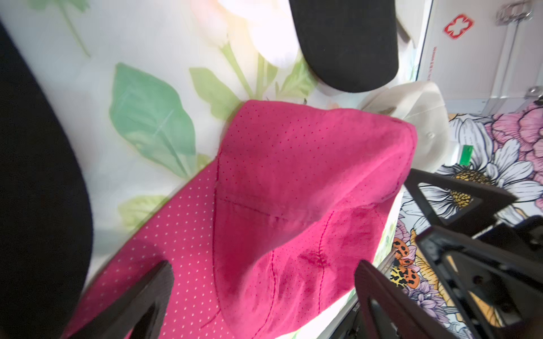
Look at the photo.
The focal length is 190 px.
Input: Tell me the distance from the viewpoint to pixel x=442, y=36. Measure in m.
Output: 0.366
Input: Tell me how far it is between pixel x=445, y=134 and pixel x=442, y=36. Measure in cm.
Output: 24.9
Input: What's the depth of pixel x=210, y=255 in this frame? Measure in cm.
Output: 12.1
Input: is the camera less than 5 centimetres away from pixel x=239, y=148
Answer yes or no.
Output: No.
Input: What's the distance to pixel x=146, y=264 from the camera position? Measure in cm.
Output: 9.8
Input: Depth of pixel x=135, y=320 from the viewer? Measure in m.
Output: 0.070
